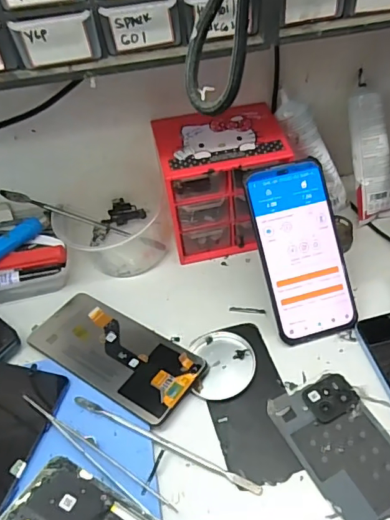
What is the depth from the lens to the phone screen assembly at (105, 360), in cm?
43.6
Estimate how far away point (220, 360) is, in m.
0.423
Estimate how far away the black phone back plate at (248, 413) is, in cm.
41.3
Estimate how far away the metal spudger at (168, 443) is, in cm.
37.8
